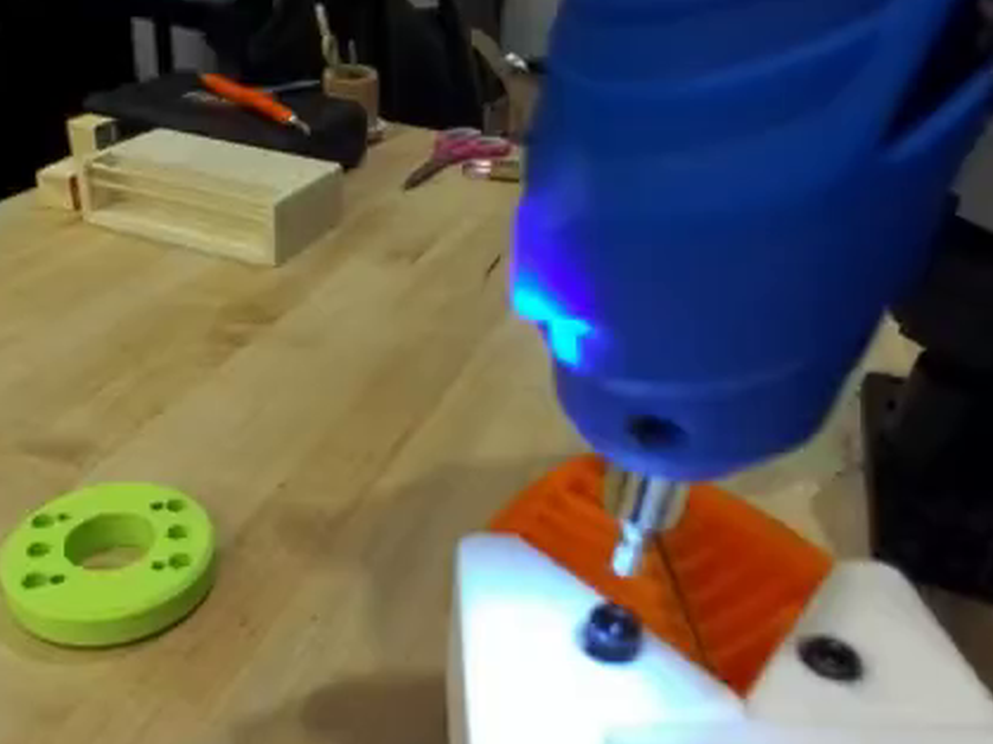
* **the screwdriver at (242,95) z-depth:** 81 centimetres
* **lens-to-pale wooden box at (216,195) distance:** 67 centimetres
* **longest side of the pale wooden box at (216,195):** 21 centimetres
